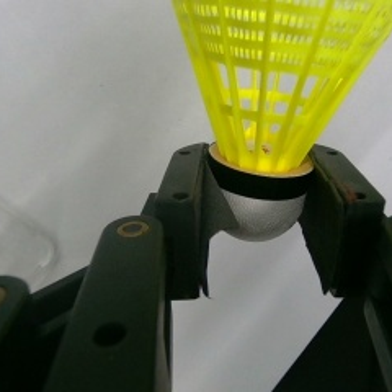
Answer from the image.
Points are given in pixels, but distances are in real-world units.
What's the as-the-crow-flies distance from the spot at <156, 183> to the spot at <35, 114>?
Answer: approximately 2.4 inches
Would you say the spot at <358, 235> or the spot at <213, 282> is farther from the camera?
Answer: the spot at <213, 282>
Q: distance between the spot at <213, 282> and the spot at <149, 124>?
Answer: approximately 3.3 inches
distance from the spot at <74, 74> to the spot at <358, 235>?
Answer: approximately 5.7 inches
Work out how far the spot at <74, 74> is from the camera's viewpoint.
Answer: approximately 6.6 inches
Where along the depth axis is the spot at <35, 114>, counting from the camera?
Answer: approximately 6.6 inches
